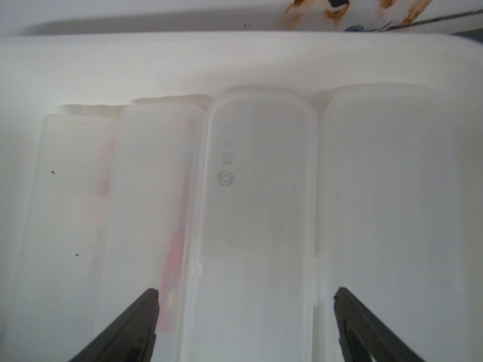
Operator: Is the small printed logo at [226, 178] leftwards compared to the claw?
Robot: Yes
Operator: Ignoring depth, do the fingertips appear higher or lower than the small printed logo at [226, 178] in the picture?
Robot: Lower
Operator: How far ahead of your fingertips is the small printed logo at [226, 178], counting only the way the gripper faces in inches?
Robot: 2.0 inches
